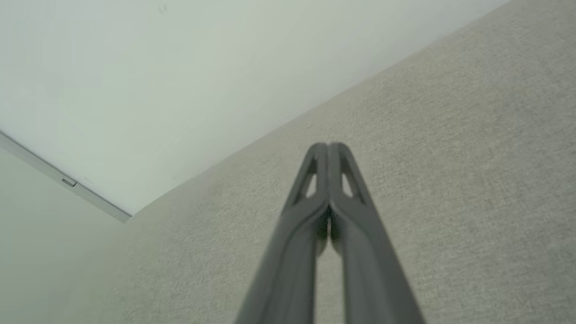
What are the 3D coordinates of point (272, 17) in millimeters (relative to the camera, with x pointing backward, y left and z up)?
(-627, 30, 273)

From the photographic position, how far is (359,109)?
1.346 feet

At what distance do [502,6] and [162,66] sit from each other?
652mm

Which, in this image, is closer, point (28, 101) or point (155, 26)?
point (155, 26)

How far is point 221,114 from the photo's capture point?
0.81m

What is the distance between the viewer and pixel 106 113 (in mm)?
880

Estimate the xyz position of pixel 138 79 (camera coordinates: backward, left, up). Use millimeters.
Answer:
(-789, 335, 186)

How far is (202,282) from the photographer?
38.2 cm

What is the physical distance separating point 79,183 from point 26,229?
17.6 centimetres

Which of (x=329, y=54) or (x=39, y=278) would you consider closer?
(x=329, y=54)

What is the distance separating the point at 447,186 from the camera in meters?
0.25

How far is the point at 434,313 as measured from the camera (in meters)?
0.20

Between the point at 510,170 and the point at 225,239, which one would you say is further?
the point at 225,239

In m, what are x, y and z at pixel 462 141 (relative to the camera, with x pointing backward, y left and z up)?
(-0.264, -0.142, 0.017)

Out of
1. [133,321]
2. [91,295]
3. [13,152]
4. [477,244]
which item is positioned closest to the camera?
[477,244]

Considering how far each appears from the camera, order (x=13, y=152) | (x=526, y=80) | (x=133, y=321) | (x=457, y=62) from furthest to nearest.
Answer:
(x=13, y=152) > (x=133, y=321) > (x=457, y=62) > (x=526, y=80)

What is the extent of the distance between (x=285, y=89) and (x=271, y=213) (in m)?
0.41

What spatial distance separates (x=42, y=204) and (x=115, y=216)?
0.20 metres

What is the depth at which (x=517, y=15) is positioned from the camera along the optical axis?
0.33 meters

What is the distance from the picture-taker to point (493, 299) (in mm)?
184

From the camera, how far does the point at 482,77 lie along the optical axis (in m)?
0.30

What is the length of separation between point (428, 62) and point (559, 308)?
0.977 feet
